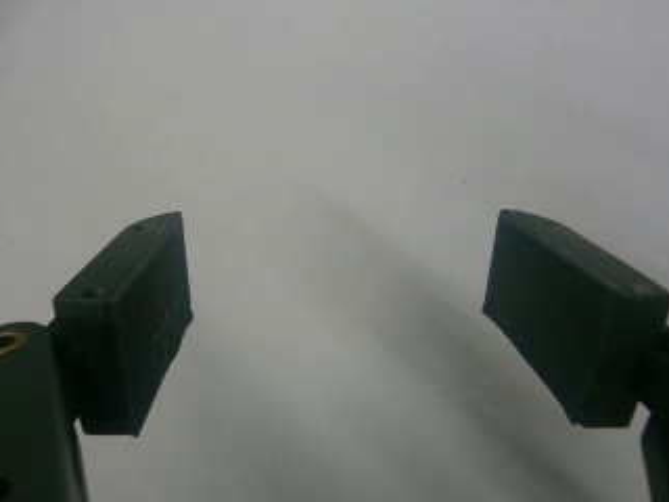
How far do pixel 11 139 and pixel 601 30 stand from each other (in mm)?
268

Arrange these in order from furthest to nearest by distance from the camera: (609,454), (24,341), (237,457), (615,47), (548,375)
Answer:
(615,47) → (237,457) → (609,454) → (548,375) → (24,341)

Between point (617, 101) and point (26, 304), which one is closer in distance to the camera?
point (617, 101)

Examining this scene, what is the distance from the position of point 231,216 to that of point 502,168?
0.098 m

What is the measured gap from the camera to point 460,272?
14.2 centimetres

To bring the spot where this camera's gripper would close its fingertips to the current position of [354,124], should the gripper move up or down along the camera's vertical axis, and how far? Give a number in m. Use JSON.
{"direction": "up", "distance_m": 0.055}

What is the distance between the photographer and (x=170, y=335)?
3.55 inches

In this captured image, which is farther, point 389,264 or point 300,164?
point 300,164

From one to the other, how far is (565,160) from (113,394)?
145 millimetres

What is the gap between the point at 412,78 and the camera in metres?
0.178

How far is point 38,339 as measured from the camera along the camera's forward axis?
2.61 inches

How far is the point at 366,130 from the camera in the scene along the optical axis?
0.173m

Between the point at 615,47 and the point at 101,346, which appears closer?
the point at 101,346

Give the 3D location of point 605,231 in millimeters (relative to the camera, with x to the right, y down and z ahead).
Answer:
(79, -6, 138)

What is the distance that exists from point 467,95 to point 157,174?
12.7 cm

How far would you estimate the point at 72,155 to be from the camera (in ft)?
0.678

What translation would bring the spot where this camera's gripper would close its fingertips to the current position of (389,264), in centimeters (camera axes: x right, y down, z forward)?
(1.6, -0.2, 3.6)

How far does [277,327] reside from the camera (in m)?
0.149

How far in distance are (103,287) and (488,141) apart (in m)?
0.133

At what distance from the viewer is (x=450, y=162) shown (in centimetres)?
15.9

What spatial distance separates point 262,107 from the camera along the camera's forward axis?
0.623 feet

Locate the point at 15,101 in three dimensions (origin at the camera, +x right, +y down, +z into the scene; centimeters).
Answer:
(-17.3, -8.1, 23.5)

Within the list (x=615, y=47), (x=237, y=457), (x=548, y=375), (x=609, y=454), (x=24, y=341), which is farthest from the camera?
(x=615, y=47)

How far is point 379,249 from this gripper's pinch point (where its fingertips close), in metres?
0.042

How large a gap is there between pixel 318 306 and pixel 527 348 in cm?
7.1

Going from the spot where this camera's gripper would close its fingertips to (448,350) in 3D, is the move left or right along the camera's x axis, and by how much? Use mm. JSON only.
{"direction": "right", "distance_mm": 31}

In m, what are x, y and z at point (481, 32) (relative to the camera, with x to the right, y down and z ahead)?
(0.057, -0.085, 0.179)
